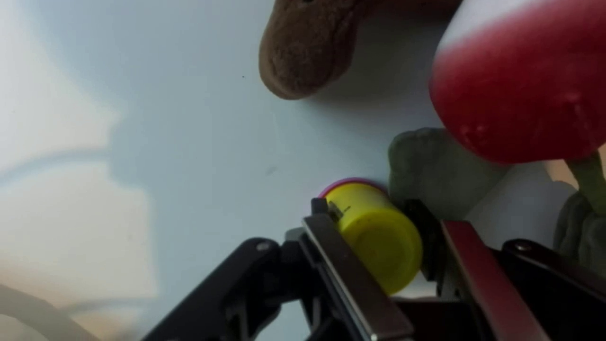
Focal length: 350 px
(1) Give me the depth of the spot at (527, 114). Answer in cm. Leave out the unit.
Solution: 13.5
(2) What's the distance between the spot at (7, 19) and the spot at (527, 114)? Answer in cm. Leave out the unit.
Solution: 24.8
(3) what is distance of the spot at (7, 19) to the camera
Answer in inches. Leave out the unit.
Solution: 7.0
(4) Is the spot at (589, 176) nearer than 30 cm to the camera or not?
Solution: yes
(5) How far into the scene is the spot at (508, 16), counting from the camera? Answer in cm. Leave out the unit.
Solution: 12.7
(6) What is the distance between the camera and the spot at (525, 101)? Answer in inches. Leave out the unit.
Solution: 5.2
